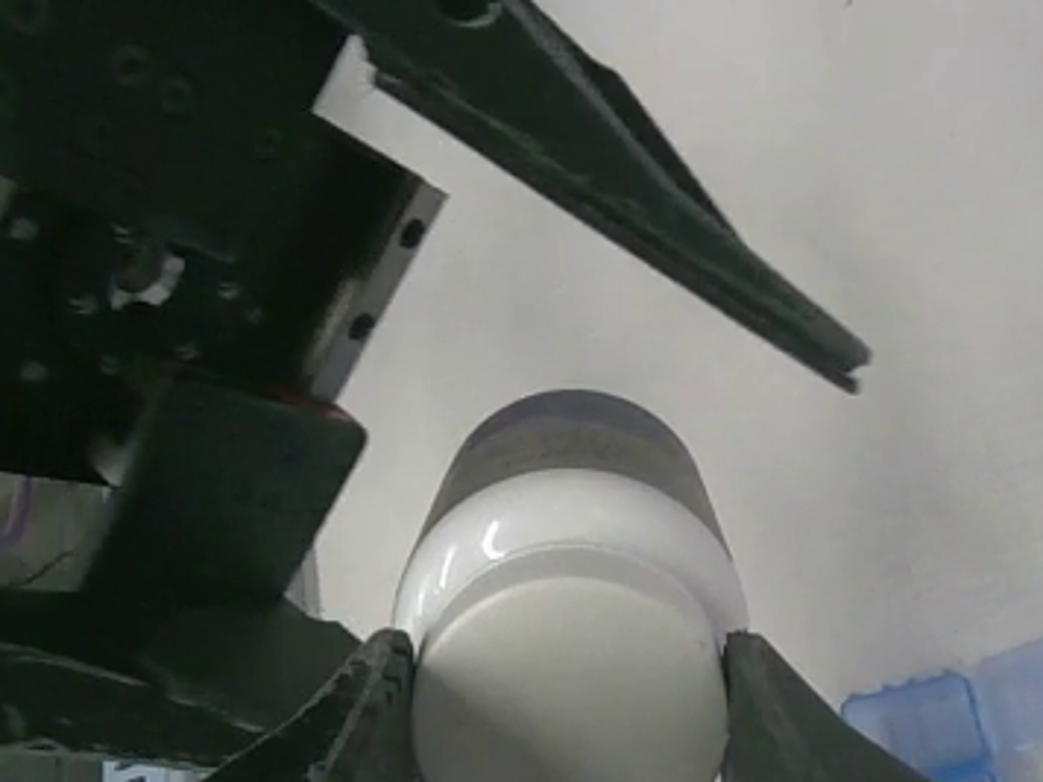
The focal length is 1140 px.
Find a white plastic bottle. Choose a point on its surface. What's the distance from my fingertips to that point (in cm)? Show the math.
Where the fingertips would meet: at (576, 658), depth ≈ 14.9 cm
White plastic bottle: at (572, 601), depth ≈ 13.3 cm
Forward = object depth − fingertip depth = 13.3 − 14.9 = -1.6 cm
Right of the fingertips ≈ 0.0 cm
Down from the fingertips ≈ -0.9 cm
Distance = √(forward² + right² + down²) = √((-1.6)² + 0.0² + (-0.9)²) = 1.8 cm
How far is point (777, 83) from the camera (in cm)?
44.3
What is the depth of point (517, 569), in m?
0.137
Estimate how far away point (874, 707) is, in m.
0.336
